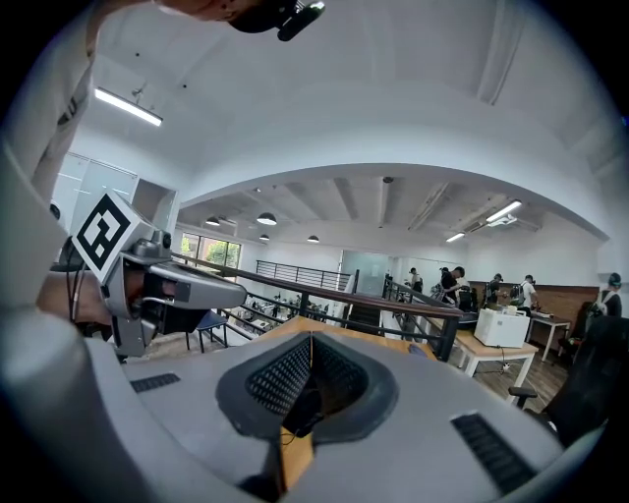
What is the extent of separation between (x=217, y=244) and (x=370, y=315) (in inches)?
265.84

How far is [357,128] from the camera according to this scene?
4.019 ft

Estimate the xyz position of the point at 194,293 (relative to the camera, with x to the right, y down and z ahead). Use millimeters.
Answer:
(-111, 34, 115)

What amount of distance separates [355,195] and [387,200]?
102.2 centimetres

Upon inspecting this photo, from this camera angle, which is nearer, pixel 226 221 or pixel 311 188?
pixel 311 188

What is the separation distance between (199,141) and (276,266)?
217.34 inches

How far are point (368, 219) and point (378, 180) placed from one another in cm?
232.7

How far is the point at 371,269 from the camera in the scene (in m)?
5.926

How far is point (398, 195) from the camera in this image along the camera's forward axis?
146.18 inches

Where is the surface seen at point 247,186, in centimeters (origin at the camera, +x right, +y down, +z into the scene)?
(-88.7, -95.6, 179.6)

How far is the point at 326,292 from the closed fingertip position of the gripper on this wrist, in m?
1.152

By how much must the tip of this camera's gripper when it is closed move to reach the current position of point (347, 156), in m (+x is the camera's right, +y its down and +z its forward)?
(0.328, -0.989, 1.105)

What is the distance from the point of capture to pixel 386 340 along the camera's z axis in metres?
0.860

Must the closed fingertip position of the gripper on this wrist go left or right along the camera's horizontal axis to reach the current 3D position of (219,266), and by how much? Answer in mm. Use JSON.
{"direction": "left", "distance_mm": 1211}

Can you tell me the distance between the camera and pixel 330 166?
1.260 metres

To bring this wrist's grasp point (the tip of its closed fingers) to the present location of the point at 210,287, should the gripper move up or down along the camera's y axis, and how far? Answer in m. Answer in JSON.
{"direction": "up", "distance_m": 0.023}

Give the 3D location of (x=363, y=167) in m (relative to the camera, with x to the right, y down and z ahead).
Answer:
(0.454, -0.810, 1.186)

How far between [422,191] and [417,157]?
10.257ft

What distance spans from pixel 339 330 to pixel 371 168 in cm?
137.6

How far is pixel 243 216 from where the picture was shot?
5787 mm

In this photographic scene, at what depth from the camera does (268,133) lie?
170.2 cm

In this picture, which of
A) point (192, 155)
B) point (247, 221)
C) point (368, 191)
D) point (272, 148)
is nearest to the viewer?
point (272, 148)

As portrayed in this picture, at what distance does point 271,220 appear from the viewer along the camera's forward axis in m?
3.523

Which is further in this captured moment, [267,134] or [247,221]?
[247,221]

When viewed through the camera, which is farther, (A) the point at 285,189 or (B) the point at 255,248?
(B) the point at 255,248

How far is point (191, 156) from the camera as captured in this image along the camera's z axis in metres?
2.351

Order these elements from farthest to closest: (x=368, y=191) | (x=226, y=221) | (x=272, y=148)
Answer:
(x=226, y=221), (x=368, y=191), (x=272, y=148)
